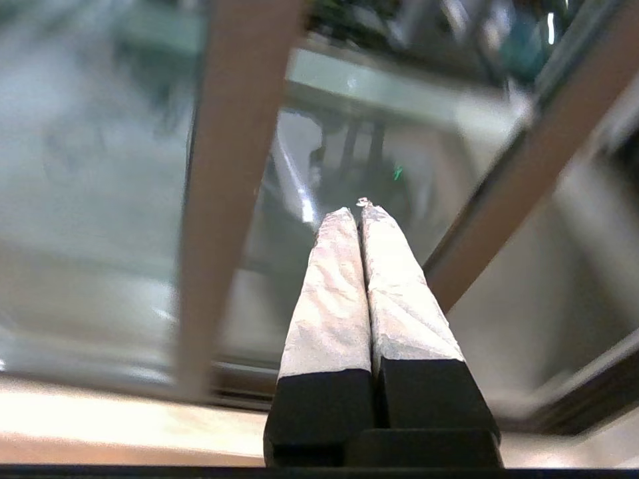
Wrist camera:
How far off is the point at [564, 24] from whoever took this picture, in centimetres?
Approximately 45.7 centimetres.
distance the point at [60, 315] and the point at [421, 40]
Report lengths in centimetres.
I'd say 72.4 centimetres.
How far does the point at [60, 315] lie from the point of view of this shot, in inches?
The point at [60, 315] sits about 29.7 inches away.
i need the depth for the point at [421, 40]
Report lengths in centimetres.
That's 45.2 centimetres.
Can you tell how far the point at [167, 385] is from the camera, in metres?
Around 0.853 metres.
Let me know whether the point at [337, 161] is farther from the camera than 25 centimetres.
yep
